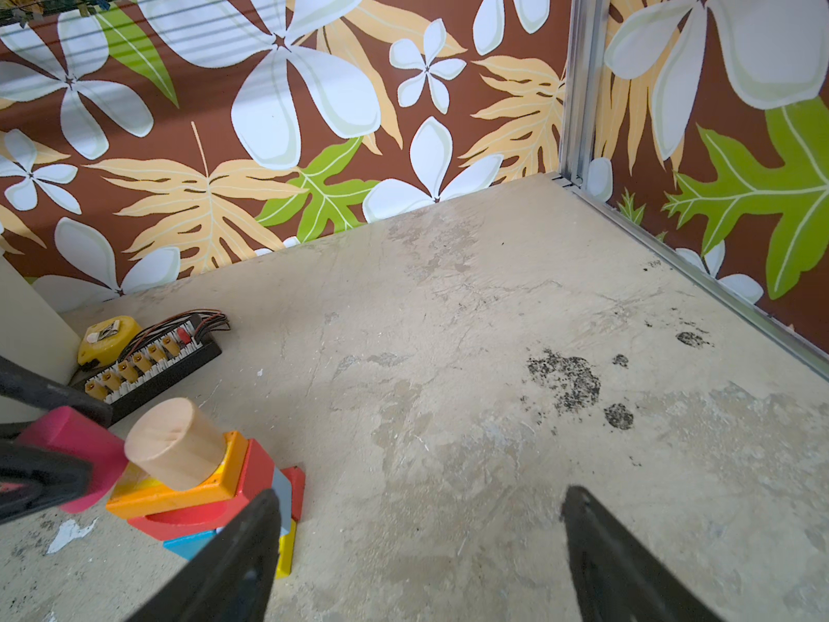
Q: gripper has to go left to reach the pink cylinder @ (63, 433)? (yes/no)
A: yes
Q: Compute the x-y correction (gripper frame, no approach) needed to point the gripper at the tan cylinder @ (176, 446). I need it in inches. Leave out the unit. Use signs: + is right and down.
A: (-4, 1)
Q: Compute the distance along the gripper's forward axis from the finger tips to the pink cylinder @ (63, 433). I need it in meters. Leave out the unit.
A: 0.04
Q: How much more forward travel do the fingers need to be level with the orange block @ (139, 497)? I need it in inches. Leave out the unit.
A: 2
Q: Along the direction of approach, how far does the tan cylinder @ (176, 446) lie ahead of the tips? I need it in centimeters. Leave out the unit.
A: 5
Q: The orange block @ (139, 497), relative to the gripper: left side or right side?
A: left
